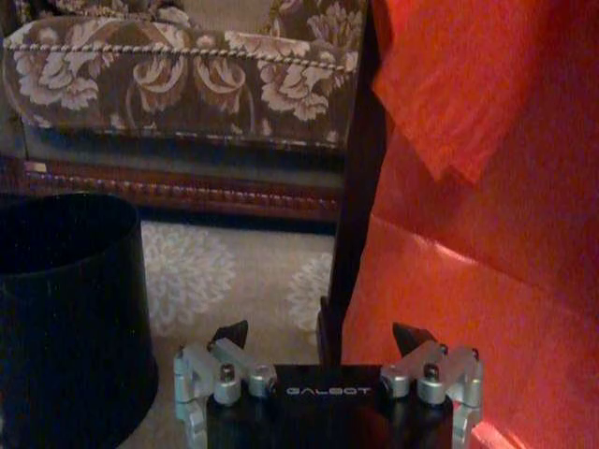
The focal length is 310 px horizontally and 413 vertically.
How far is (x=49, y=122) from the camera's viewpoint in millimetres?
790

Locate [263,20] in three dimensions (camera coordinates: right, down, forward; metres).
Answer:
(-0.198, -0.791, 1.518)

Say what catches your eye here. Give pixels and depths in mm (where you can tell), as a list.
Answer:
- bin [70, 300]: 395 mm
- hanging bag [486, 195]

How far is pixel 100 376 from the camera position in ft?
1.493

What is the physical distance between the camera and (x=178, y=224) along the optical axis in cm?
102.2

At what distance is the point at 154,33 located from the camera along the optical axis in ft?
2.601

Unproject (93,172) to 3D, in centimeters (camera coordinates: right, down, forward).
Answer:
(-63.6, -13.1, 91.3)

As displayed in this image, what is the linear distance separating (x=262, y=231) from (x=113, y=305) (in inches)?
25.13

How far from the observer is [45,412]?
0.432 metres

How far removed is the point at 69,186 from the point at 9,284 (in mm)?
676

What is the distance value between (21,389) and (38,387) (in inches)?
0.93

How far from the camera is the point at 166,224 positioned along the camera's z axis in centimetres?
101.5

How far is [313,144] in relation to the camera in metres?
0.852

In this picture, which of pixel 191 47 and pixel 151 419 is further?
pixel 191 47

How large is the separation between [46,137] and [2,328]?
680mm

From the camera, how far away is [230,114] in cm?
81.4

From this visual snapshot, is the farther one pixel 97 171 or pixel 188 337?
pixel 97 171

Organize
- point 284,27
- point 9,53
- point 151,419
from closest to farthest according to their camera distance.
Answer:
point 151,419, point 9,53, point 284,27
